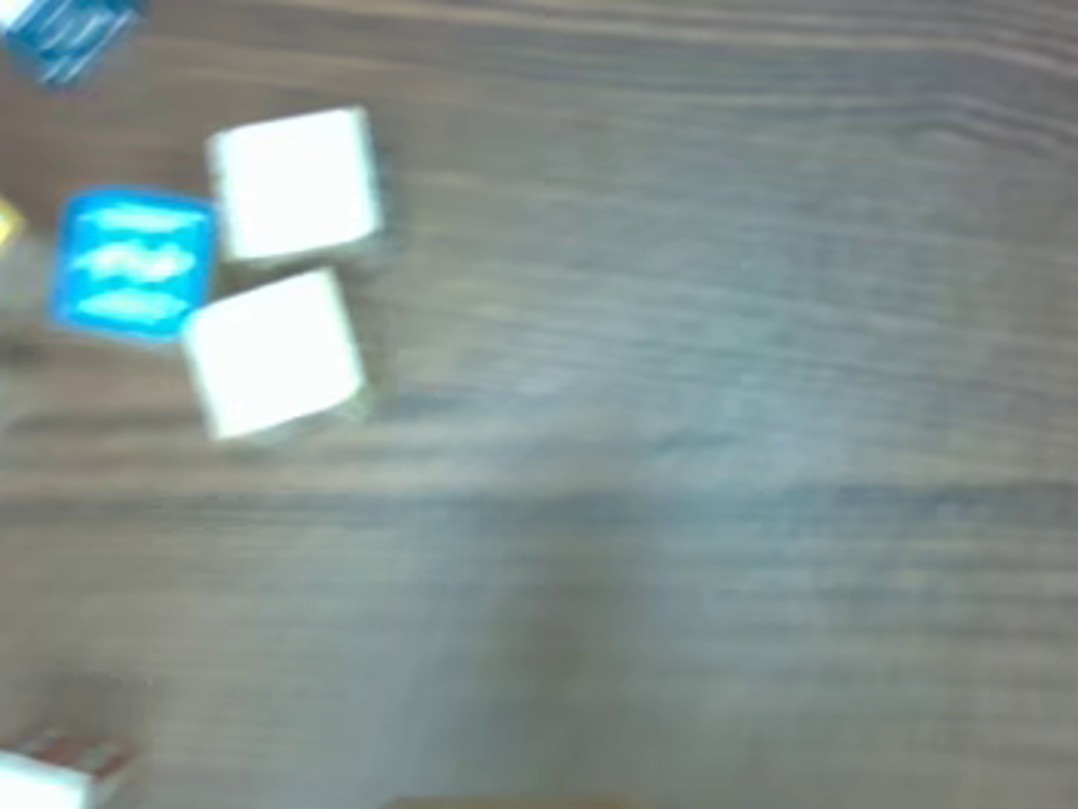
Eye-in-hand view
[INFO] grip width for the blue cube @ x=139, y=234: 3 cm
